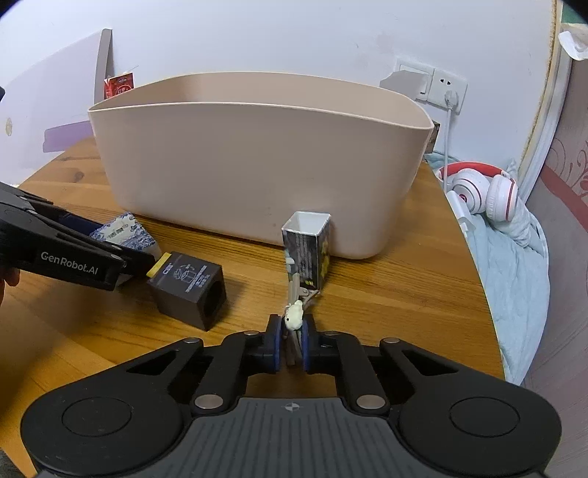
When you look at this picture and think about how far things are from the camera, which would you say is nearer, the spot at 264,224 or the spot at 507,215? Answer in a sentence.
From the camera's viewpoint, the closer of the spot at 264,224 and the spot at 507,215 is the spot at 264,224.

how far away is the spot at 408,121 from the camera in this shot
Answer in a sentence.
The estimated depth of the spot at 408,121 from the camera is 23.3 centimetres.

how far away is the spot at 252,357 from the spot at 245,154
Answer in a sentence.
A straight line from the spot at 245,154 to the spot at 252,357 would be 12.3 centimetres long.

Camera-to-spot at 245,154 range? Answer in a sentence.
The camera is separated from the spot at 245,154 by 16.2 centimetres.

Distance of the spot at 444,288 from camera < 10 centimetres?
Nope.

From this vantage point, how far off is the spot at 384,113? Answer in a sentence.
From the lens, the spot at 384,113 is about 28.0 centimetres away.

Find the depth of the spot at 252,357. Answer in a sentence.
Seen from the camera, the spot at 252,357 lies at a depth of 9.1 centimetres.

